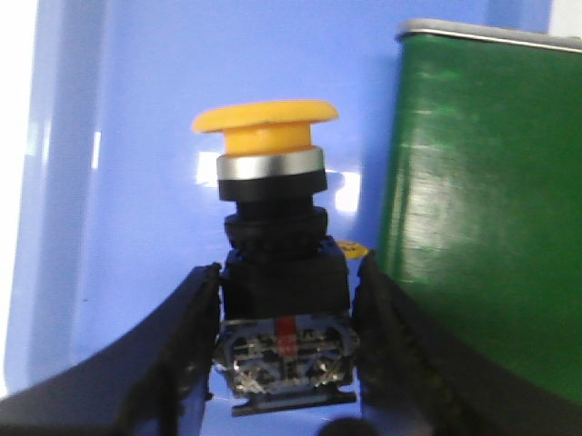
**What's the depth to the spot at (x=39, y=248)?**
239mm

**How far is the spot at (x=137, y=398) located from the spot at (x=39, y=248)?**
210mm

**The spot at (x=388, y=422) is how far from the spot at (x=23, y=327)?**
219mm

